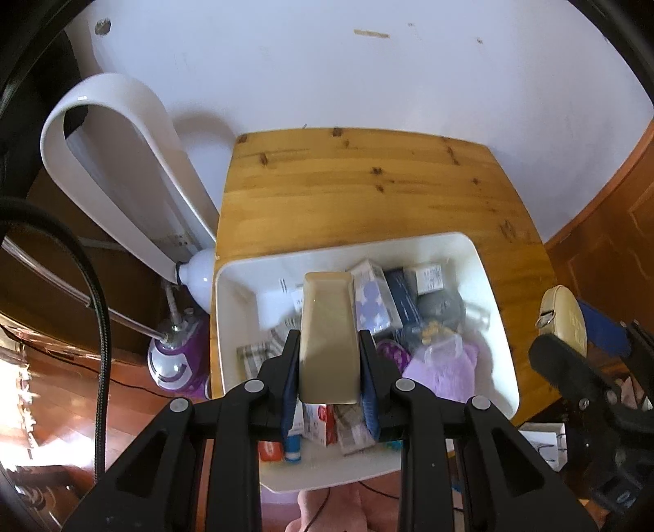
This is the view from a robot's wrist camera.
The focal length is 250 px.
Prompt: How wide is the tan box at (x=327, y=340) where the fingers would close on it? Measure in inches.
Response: 0.9 inches.

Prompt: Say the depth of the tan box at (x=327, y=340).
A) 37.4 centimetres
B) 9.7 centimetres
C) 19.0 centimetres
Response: B

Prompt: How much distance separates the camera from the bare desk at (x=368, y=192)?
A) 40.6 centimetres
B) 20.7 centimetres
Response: A

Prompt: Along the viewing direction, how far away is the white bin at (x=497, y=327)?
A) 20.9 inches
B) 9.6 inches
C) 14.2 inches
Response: B

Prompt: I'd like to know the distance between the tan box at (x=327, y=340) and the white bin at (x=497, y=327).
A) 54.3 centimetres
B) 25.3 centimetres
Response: B

